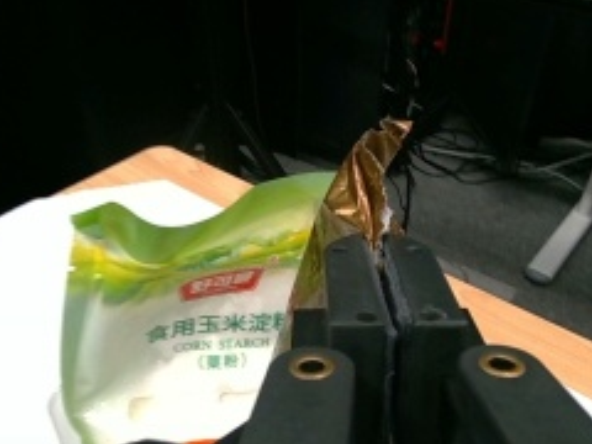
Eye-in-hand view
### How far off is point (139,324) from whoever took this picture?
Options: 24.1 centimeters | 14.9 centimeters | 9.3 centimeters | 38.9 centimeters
24.1 centimeters

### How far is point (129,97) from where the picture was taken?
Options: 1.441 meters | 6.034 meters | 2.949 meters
1.441 meters

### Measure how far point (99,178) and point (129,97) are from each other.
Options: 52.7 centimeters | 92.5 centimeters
92.5 centimeters

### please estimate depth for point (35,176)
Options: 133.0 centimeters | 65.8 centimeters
133.0 centimeters

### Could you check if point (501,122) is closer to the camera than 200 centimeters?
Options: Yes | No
Yes

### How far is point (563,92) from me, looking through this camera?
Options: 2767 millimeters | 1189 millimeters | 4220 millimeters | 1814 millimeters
1814 millimeters

